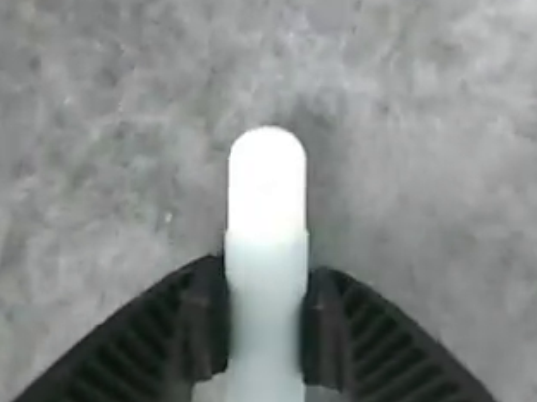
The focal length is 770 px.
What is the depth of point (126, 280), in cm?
12.7
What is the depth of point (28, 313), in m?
0.13
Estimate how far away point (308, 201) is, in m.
0.13
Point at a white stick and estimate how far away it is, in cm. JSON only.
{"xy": [267, 186], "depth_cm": 12.3}
